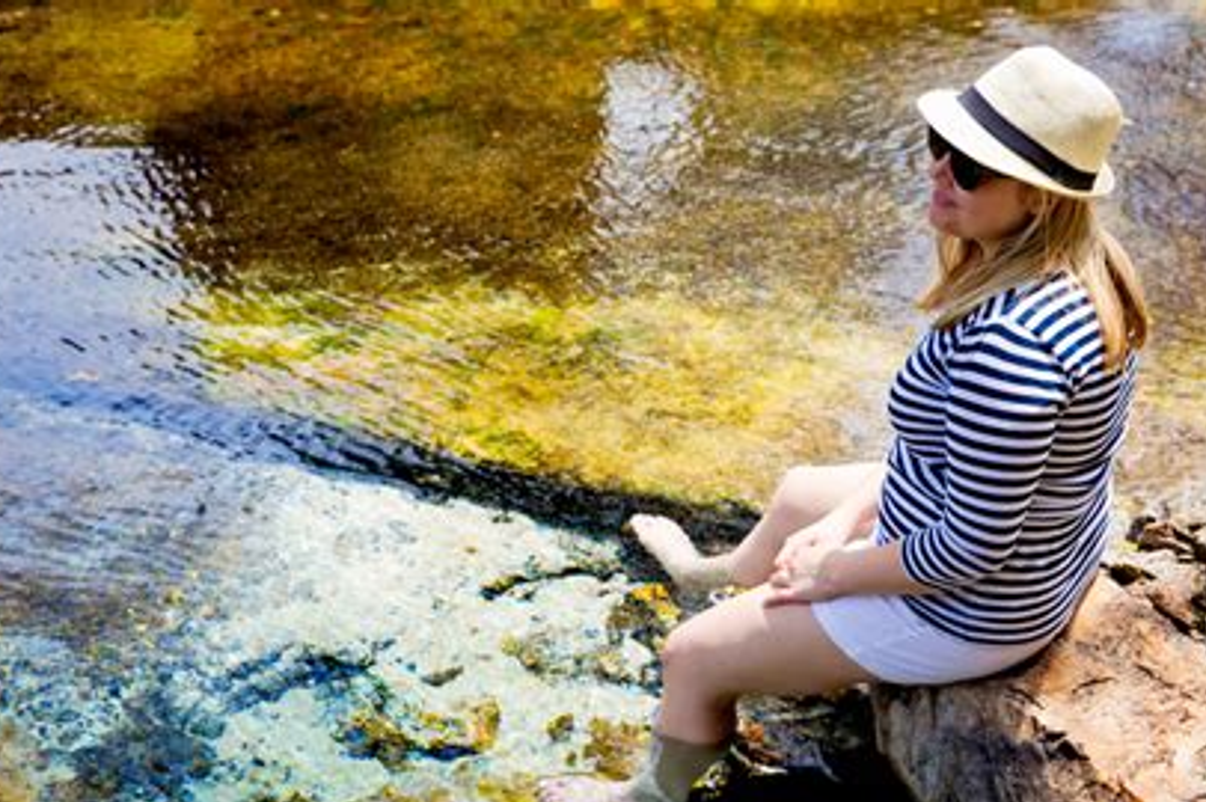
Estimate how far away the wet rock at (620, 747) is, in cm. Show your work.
Opposite edges: (584, 749), (647, 748)
Real size ≈ 16.2 cm
Size in the image = √((647 - 584)² + (749 - 748)²) = 63 px
Focal length ≈ 1380 px
Depth = focal length × real size / size in the image = 1380 × 16.2 / 63 = 354.9 cm
